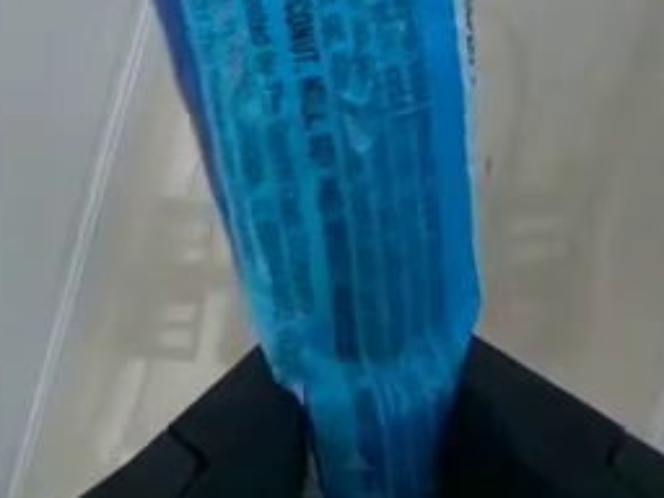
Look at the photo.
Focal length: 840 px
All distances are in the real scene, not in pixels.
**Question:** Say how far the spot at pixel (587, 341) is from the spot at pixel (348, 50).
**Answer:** 0.119 metres

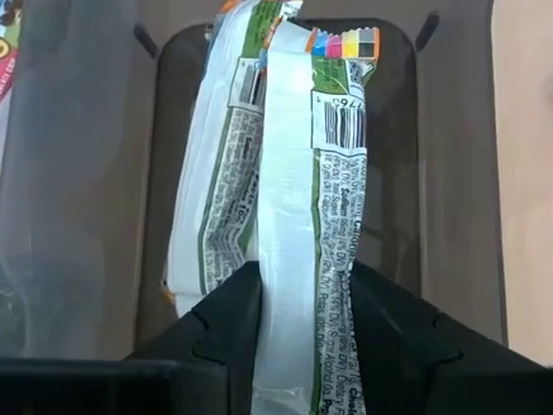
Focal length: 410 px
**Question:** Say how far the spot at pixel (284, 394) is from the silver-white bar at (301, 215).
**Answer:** 0.042 metres

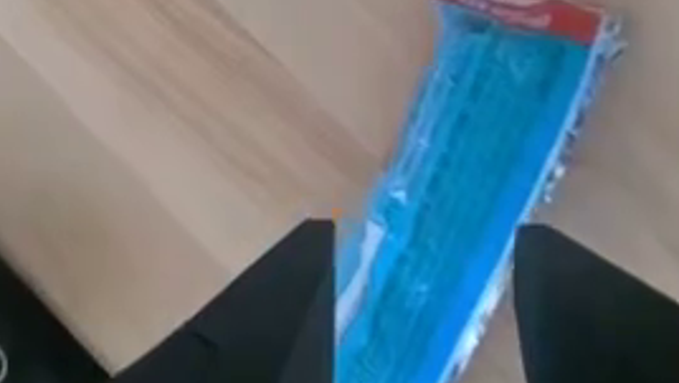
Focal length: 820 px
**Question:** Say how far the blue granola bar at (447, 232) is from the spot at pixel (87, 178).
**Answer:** 0.092 metres

